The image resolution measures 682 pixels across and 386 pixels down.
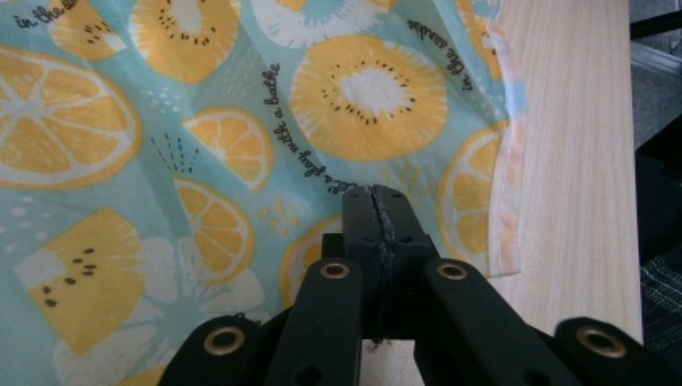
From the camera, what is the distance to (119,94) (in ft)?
0.396

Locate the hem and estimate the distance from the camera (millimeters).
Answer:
[505, 161], 129 millimeters

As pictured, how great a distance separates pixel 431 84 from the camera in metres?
0.138

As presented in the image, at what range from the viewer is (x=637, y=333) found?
0.372ft

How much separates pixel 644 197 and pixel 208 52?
24.9cm

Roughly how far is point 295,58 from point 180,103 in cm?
4.5

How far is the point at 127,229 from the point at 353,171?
0.074m

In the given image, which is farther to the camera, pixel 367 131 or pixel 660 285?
pixel 660 285

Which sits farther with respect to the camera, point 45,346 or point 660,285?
point 660,285

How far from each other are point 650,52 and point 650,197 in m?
1.214

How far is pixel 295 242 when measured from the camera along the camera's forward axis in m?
0.111

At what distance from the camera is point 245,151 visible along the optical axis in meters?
0.120

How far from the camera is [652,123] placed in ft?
3.200

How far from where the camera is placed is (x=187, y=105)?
0.406 feet

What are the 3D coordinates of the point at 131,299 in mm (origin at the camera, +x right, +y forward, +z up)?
(-60, 99, -30)

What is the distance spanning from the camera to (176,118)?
0.121 m

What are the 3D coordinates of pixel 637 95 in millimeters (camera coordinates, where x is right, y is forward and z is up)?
(866, 1011, 285)

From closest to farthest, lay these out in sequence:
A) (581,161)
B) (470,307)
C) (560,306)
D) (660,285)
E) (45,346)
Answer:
(470,307) < (45,346) < (560,306) < (581,161) < (660,285)
